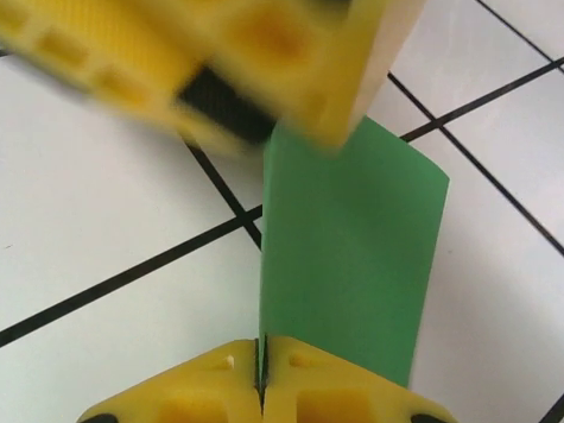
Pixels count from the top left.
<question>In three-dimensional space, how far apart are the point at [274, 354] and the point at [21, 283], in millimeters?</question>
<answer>81 millimeters</answer>
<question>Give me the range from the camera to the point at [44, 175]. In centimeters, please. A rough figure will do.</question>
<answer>14 centimeters</answer>
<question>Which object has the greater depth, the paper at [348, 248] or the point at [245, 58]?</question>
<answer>the paper at [348, 248]</answer>
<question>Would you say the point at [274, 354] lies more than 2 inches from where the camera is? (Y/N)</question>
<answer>Y</answer>
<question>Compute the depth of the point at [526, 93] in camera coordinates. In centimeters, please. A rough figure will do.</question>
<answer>23 centimeters</answer>
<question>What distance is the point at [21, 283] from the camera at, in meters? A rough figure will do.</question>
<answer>0.12 meters</answer>
